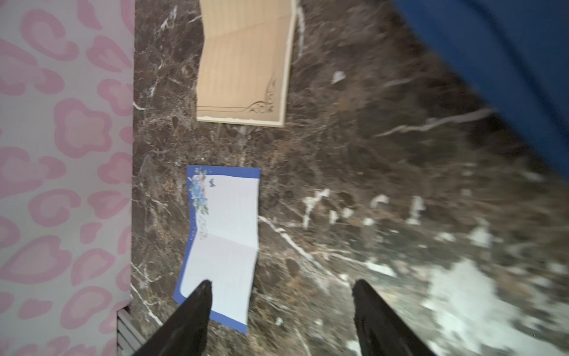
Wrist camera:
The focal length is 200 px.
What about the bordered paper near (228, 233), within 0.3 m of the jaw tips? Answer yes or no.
Yes.
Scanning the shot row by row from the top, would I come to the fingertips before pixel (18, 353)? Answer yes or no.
Yes.
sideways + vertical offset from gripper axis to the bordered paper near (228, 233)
0.068 m to the left / 0.078 m down.
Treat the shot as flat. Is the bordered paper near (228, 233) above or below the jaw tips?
Above.
